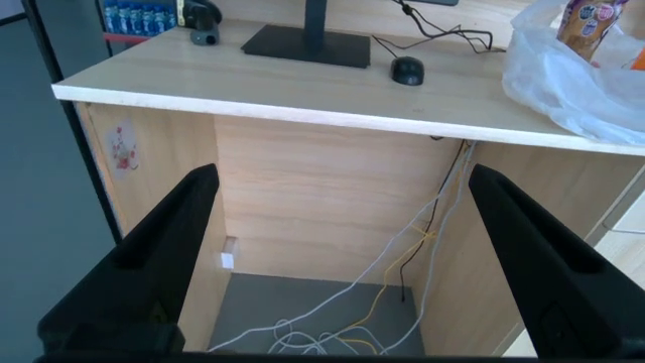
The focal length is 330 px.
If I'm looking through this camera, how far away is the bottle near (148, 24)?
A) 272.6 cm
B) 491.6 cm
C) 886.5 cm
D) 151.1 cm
D) 151.1 cm
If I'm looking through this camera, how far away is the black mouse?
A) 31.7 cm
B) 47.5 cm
B) 47.5 cm
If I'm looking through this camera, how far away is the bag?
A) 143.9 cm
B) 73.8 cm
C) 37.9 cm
C) 37.9 cm
